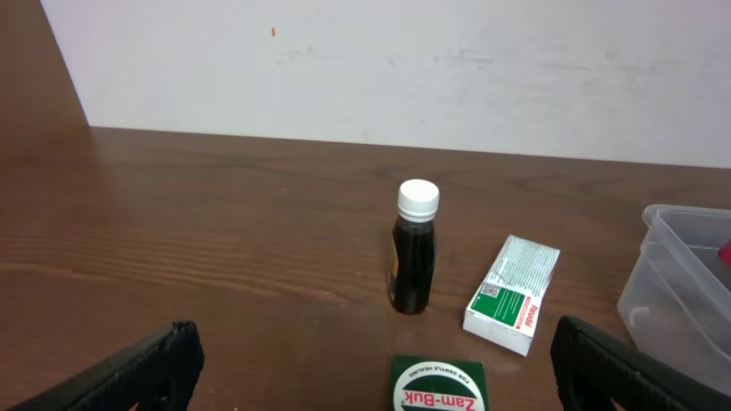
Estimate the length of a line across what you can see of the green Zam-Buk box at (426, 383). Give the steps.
Real span ~ 6.2 cm
Opposite edges: (391, 383), (486, 383)
Span in pixels = 486 - 391 = 95 px
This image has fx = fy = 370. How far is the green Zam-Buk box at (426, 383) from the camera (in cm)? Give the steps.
Depth = focal length * real span / span in pixels = 370 * 6.2 / 95 = 24.1 cm
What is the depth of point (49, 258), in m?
0.362
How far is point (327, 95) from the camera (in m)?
0.582
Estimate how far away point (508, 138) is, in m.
0.589
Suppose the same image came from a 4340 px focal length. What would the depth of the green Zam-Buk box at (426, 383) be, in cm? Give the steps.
Depth = focal length * real span / span in pixels = 4340 * 6.2 / 95 = 283.2 cm
